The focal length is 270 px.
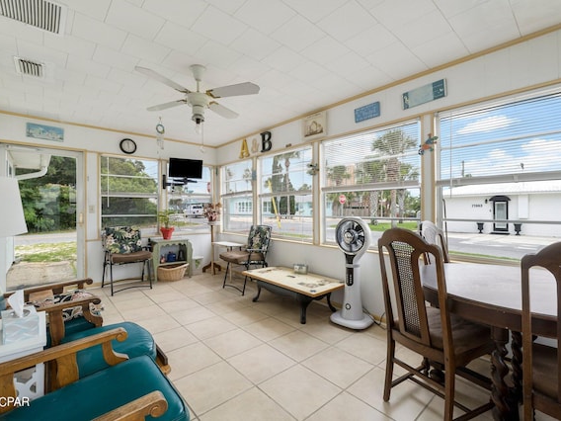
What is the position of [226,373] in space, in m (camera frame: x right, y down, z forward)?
(-0.42, 1.27, 2.06)

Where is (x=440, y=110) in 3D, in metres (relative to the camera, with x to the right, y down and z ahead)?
(1.57, -0.98, 2.64)

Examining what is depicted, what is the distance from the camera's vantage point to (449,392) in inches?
57.6

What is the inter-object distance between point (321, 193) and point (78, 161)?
3902mm

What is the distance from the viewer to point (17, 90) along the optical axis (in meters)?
2.97

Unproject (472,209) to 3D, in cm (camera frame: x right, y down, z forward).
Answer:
(178, -1, 251)

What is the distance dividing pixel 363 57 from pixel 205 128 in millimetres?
2877

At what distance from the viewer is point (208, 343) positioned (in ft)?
8.25

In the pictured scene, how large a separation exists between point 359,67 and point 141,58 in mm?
2047

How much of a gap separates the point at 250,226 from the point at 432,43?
372cm

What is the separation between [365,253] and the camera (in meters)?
3.13

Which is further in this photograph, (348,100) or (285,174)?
(285,174)

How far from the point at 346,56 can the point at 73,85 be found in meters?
2.92

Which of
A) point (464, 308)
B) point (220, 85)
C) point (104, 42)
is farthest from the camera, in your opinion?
point (220, 85)

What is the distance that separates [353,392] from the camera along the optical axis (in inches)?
73.1

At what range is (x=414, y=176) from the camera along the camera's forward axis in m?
2.87

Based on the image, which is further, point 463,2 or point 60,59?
point 60,59

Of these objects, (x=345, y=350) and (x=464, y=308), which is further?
(x=345, y=350)

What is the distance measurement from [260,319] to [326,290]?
836 millimetres

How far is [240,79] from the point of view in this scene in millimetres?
2831

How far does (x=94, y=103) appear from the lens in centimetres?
336

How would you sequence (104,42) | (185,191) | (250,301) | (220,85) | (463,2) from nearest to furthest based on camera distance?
(463,2)
(104,42)
(220,85)
(250,301)
(185,191)

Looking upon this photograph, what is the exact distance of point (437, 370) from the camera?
1939 mm
